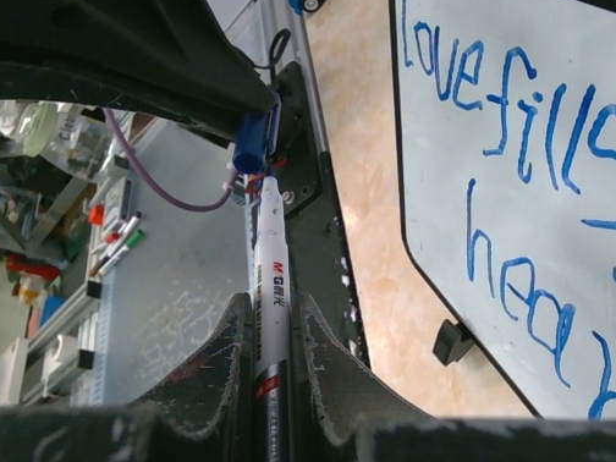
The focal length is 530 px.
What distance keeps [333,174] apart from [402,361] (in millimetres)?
203

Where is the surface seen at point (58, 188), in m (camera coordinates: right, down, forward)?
(-1.703, -0.287, 3.543)

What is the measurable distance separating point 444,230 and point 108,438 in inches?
11.39

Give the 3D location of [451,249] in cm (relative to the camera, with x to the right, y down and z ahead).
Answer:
(8.2, 1.1, 30.7)

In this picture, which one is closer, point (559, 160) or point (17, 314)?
point (559, 160)

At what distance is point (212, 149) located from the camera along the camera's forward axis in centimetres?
71.4

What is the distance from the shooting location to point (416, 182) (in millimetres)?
322

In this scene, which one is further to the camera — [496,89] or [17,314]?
[17,314]

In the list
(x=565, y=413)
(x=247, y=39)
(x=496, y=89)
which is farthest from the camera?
(x=247, y=39)

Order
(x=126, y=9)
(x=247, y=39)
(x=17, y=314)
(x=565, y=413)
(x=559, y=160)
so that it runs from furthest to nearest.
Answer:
1. (x=17, y=314)
2. (x=247, y=39)
3. (x=565, y=413)
4. (x=559, y=160)
5. (x=126, y=9)

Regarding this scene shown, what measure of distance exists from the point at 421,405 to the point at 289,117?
32.3 centimetres

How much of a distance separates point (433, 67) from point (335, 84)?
12.19 inches

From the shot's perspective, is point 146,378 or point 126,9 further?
point 146,378

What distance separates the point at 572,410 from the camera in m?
0.24

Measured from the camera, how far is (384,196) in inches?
17.71

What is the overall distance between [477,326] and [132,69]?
237 millimetres

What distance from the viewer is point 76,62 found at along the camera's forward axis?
0.498 ft

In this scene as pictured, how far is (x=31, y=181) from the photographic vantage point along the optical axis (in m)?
3.44

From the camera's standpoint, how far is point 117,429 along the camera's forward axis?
0.108ft

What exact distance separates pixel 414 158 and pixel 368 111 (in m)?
0.20

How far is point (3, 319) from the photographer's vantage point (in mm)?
4233

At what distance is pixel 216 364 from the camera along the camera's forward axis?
0.09 metres

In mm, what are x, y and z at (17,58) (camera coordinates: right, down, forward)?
(-79, -47, 140)
